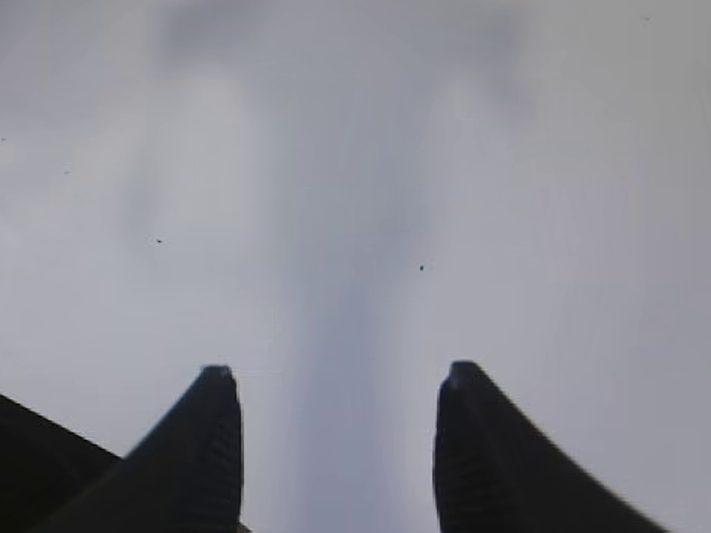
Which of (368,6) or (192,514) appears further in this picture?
(368,6)

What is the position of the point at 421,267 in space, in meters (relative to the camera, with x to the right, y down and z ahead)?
(0.032, 0.000, 0.359)

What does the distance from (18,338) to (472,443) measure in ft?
1.07

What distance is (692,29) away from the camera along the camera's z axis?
0.35 m

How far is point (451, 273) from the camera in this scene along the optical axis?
35.9 centimetres

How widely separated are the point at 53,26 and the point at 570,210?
10.58 inches

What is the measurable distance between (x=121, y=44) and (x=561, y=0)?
21.5cm

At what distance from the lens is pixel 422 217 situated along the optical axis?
0.36 metres

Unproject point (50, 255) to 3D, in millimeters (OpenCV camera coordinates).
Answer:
(-151, -6, 366)

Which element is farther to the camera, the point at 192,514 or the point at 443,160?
the point at 443,160

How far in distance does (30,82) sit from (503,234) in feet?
0.80

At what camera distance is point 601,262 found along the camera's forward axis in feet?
1.17

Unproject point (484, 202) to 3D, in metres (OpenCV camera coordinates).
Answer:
(0.062, -0.031, 0.357)

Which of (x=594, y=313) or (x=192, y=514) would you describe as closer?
(x=192, y=514)

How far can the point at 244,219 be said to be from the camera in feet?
1.19

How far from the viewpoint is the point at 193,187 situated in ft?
1.19

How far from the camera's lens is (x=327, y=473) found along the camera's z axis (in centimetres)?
36.5

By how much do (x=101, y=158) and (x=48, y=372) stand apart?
0.357ft

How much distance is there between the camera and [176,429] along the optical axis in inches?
3.68

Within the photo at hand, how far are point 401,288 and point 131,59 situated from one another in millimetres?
174

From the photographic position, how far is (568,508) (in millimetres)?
78
